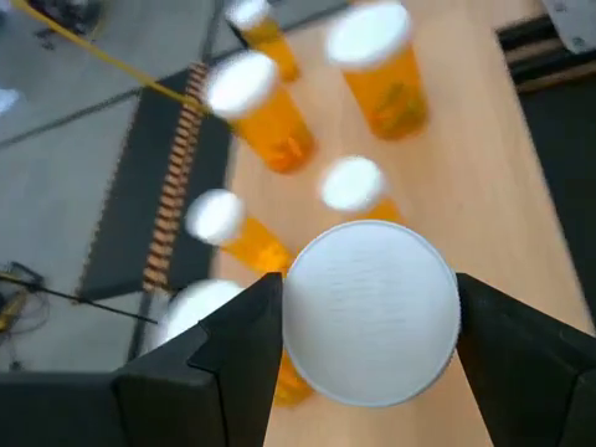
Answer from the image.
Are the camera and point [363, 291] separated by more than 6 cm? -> Yes.
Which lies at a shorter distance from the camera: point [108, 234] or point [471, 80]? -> Point [471, 80].
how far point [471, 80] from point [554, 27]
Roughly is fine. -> 24 cm.
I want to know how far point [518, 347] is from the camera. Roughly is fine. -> 7 cm.
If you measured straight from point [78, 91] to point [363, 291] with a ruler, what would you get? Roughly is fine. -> 369 cm.
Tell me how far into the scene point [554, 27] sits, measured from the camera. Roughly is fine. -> 38 cm.
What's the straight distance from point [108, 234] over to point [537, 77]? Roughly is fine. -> 212 cm.
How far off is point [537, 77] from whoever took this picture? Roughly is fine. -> 38 cm.
